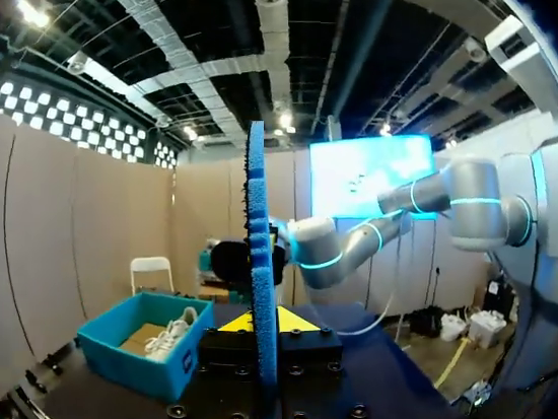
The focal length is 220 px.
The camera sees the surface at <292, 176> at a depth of 2.30 metres.
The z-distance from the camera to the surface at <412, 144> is 1.36 metres.
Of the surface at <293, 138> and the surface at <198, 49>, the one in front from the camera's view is the surface at <198, 49>.
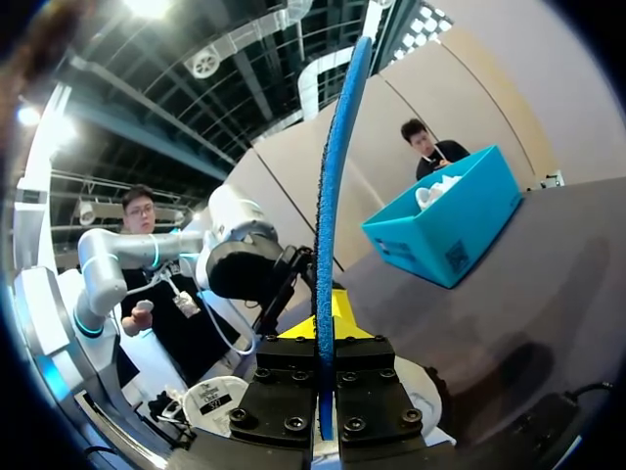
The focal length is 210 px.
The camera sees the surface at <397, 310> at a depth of 0.36 metres.
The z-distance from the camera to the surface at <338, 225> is 1.69 metres.
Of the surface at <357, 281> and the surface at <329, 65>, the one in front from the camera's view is the surface at <357, 281>.
